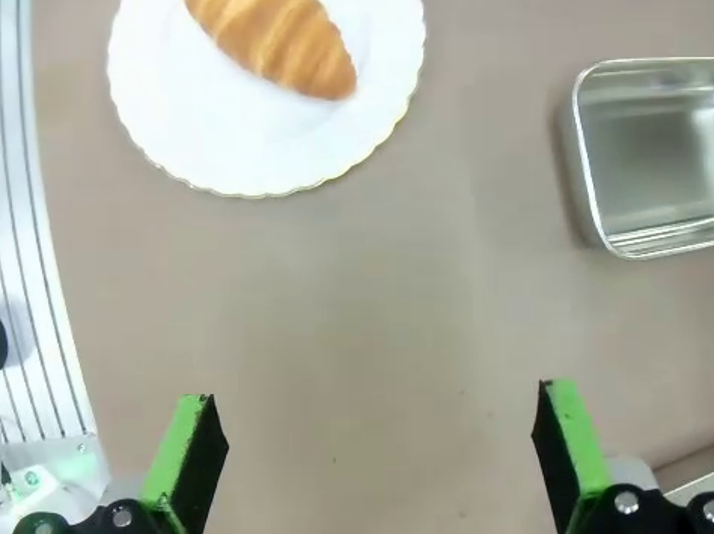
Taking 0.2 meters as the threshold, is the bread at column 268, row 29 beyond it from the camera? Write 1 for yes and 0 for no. 1
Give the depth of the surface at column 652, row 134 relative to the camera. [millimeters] 356 millimeters.
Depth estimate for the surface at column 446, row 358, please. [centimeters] 36.7 centimeters.
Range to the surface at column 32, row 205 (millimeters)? 511 millimeters.
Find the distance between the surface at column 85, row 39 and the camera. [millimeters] 362 millimeters.
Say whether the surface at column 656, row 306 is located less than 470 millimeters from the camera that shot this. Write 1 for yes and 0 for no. 1
